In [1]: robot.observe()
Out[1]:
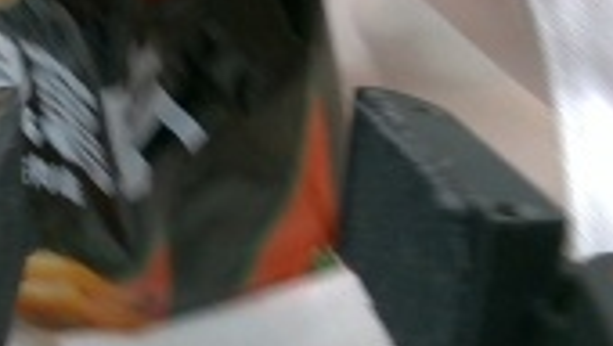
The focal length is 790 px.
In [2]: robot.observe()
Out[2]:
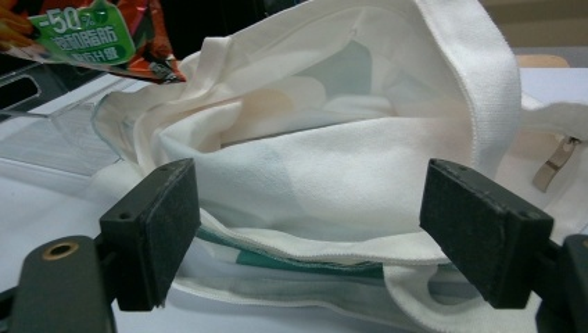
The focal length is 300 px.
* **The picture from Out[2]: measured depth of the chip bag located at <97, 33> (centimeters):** 17.3
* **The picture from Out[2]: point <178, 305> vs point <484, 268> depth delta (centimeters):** 11.0
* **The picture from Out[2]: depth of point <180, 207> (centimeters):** 8.8
